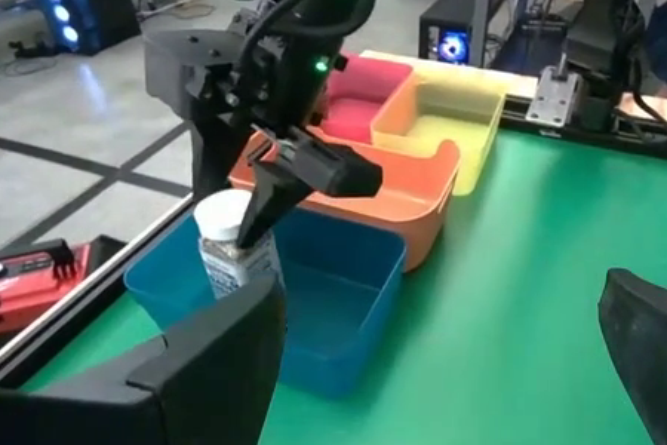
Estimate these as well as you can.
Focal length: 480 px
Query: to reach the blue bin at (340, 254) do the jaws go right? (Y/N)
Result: N
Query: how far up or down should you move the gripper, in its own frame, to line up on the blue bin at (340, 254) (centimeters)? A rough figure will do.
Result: Down: 12 cm.
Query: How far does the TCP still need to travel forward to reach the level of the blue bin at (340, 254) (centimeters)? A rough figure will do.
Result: Approximately 29 cm.
